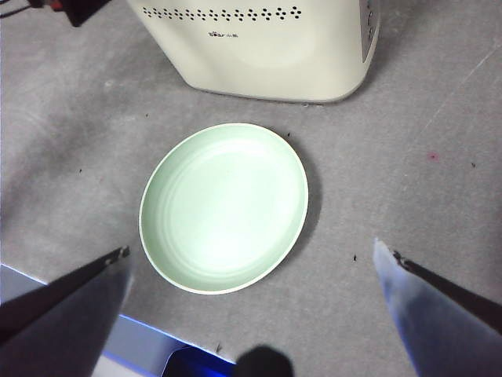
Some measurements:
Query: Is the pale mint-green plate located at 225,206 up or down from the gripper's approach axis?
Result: Down
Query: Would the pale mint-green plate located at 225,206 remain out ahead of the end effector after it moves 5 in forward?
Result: Yes
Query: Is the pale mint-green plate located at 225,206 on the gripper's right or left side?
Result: Left
